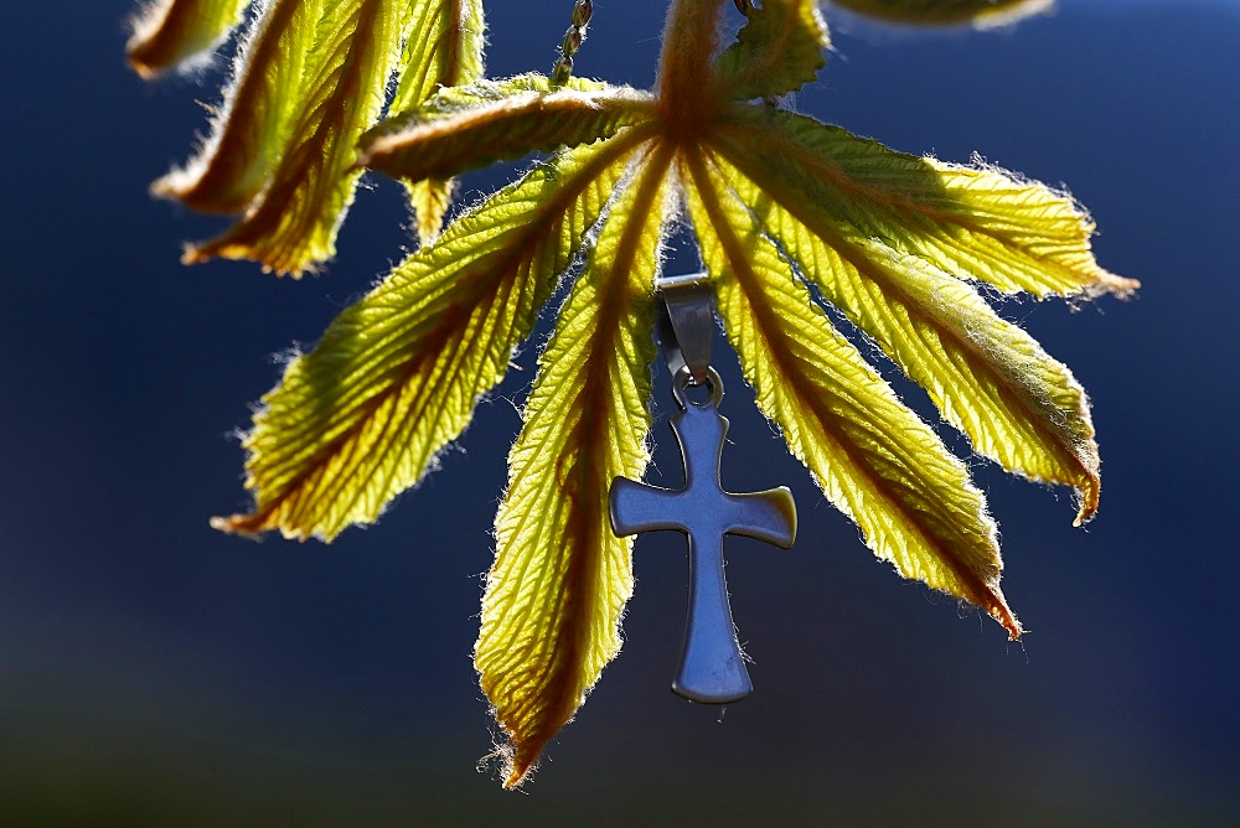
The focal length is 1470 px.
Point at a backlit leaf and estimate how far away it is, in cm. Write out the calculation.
Location: (569, 488)
Edge pixels: (510, 786), (664, 151)
Apparent size = sqrt((664 - 510)^2 + (786 - 151)^2) = 653 px
True size ≈ 5.1 cm
Depth = focal length * true size / apparent size = 1470 * 5.1 / 653 = 11.5 cm
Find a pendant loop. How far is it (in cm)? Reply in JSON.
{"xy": [686, 324], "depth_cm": 12.4}
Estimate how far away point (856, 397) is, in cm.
11.6
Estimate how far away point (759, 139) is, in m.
0.112
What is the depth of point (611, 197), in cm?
11.5
